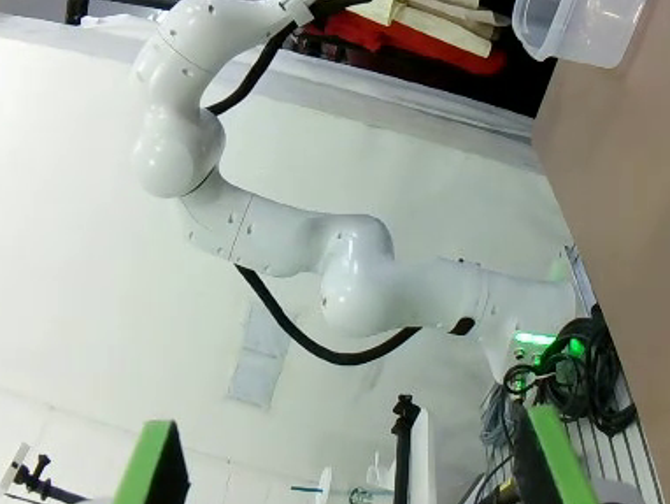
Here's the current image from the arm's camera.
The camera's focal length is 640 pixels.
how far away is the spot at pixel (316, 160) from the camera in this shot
roughly 80.0 inches

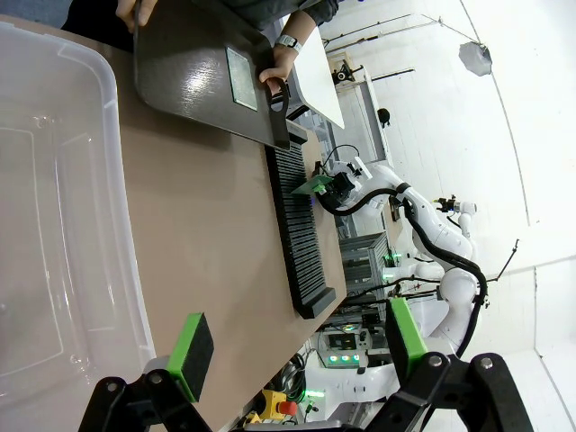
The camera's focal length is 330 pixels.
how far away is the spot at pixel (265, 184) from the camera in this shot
roughly 28.6 inches

